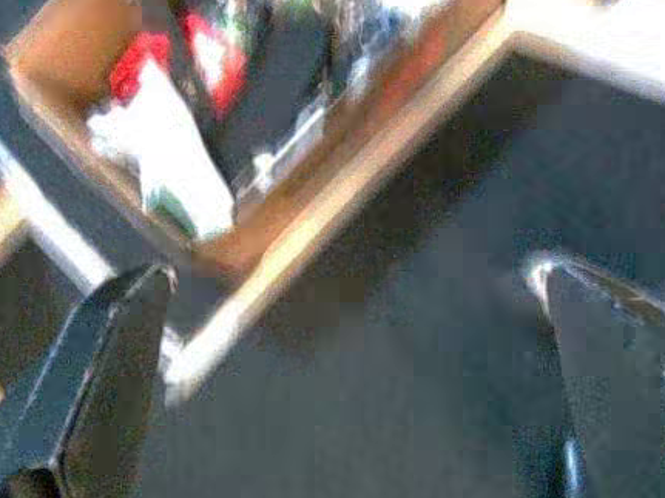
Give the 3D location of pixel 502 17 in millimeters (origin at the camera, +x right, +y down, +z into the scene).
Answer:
(201, -275, 731)

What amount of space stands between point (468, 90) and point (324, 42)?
0.613 ft

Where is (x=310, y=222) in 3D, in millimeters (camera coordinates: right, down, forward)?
(-25, -31, 725)

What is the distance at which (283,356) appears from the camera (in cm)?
71.7

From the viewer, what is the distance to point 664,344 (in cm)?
7.9

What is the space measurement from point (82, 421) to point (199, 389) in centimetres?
67.6

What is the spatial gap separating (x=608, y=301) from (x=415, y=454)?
632mm

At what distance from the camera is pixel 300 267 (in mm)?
721

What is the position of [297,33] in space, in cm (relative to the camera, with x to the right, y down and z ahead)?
(-3.7, -22.6, 64.0)

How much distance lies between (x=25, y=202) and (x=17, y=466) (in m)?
0.83

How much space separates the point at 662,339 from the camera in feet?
0.26

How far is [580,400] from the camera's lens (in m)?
0.10

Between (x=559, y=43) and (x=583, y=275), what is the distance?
69.0cm

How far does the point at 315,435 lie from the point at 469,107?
407mm

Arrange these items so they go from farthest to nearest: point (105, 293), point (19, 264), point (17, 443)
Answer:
point (19, 264), point (105, 293), point (17, 443)

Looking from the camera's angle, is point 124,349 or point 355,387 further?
point 355,387

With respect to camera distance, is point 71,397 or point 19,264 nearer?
point 71,397

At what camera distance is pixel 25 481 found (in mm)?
65

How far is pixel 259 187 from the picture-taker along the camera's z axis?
58.4 cm

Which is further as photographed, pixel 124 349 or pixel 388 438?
pixel 388 438

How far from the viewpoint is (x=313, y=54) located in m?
0.63

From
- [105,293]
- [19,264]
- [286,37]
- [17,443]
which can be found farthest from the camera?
[19,264]

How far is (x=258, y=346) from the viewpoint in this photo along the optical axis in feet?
2.36
